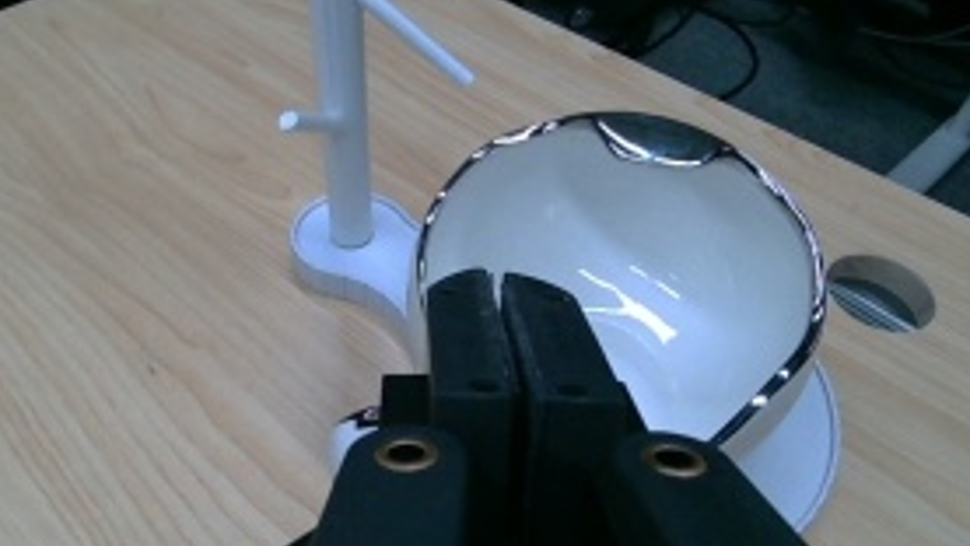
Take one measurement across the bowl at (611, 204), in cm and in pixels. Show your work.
True size ≈ 12.9 cm
Opposite edges: (436, 197), (821, 327)
Apparent size = √((821 - 436)² + (327 - 197)²) = 406 px
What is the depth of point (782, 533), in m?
0.06
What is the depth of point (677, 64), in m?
1.65
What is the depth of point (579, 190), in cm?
29.7
